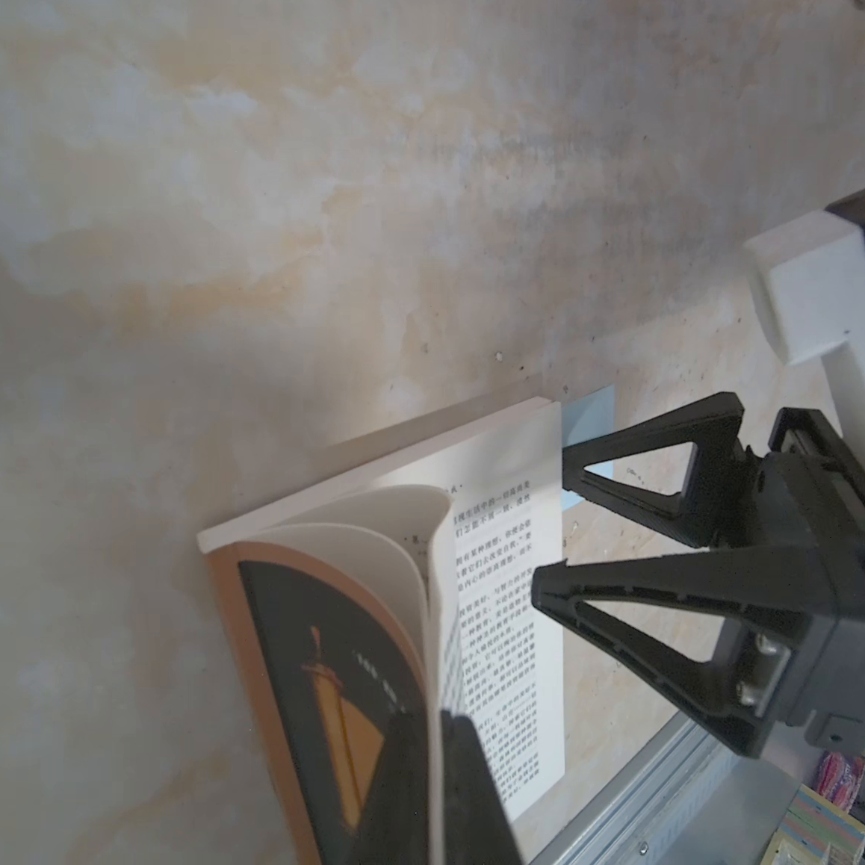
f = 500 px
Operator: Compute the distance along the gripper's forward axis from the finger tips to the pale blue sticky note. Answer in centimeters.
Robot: Around 15.6 cm
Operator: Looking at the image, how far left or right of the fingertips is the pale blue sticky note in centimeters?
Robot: Right by 8.7 cm
